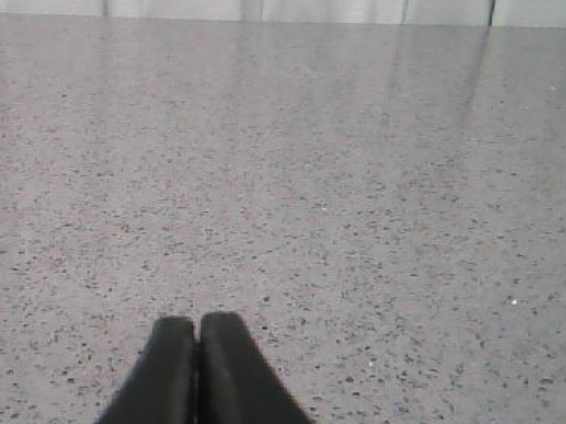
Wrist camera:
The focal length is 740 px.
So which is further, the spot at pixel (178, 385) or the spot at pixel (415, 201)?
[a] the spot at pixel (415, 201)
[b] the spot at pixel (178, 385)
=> [a]
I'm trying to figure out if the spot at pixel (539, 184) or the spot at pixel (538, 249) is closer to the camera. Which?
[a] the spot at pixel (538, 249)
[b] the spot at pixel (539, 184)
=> [a]
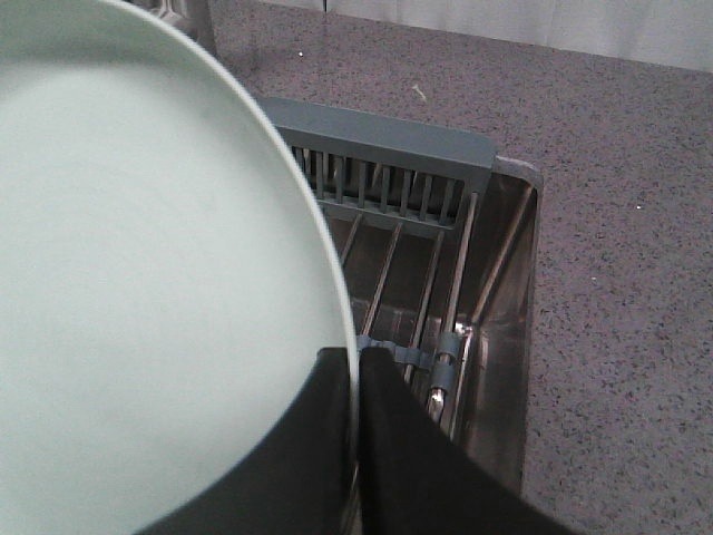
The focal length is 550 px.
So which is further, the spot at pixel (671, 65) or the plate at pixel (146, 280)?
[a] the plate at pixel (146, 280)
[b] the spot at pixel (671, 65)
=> [b]
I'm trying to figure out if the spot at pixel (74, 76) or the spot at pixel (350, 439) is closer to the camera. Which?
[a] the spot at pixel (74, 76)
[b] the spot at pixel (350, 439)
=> [b]
